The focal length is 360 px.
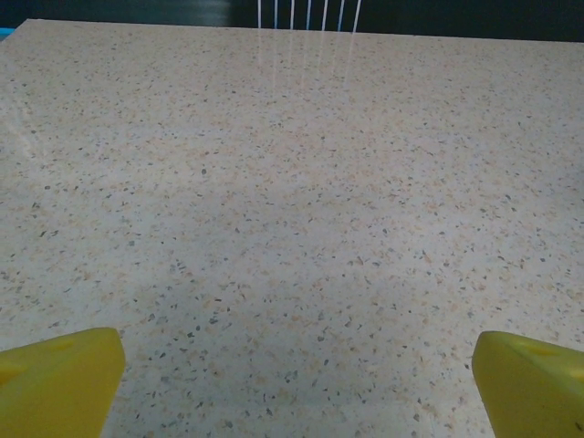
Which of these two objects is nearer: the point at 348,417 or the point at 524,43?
the point at 348,417

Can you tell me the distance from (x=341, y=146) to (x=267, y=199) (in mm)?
80

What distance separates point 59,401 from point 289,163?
0.671 feet

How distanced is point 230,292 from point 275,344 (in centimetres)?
3.6

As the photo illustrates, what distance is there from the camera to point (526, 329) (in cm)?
18.1

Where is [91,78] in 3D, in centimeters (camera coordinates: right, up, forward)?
(-18.1, 12.7, 31.9)

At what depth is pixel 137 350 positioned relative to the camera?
0.164m

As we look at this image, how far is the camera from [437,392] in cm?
15.9

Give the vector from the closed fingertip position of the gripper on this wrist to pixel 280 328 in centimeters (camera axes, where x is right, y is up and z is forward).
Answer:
(-0.7, -2.0, 8.2)

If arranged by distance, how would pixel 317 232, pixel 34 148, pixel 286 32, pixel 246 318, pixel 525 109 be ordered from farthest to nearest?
1. pixel 286 32
2. pixel 525 109
3. pixel 34 148
4. pixel 317 232
5. pixel 246 318

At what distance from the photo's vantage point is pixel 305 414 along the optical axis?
150 mm

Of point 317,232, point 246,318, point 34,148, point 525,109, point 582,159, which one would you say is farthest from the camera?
point 525,109

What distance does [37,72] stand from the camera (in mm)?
321

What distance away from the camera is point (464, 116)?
0.310 m

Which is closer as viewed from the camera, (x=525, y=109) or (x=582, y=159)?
(x=582, y=159)

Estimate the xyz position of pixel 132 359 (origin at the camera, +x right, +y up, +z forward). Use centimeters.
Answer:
(-7.3, -6.5, 16.1)

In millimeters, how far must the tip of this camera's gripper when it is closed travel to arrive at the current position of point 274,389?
76

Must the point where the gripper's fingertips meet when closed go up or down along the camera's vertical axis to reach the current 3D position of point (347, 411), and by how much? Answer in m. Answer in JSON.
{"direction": "down", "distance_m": 0.049}

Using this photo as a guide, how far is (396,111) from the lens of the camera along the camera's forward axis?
0.308 metres

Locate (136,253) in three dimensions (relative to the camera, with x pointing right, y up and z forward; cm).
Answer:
(-8.7, -1.9, 19.9)

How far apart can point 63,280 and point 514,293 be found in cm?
24.4

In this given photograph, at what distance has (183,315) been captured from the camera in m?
0.176

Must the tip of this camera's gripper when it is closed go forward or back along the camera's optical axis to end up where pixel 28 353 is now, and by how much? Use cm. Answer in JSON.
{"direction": "back", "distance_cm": 1.8}

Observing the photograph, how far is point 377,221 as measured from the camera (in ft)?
0.736

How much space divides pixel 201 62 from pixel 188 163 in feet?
0.497

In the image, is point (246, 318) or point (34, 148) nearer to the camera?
point (246, 318)

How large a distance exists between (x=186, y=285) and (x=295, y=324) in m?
0.061
